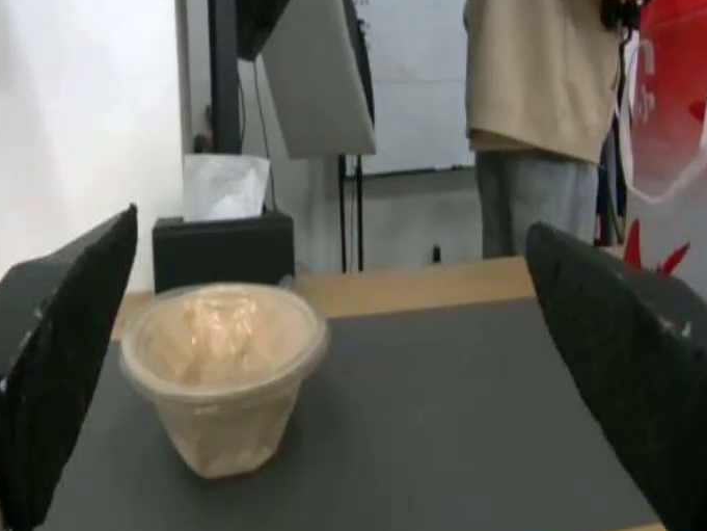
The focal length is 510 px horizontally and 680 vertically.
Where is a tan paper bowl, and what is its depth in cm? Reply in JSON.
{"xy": [220, 355], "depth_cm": 45.1}
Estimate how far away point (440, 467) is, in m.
0.366
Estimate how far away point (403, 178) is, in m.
3.167
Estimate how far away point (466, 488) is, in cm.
33.9
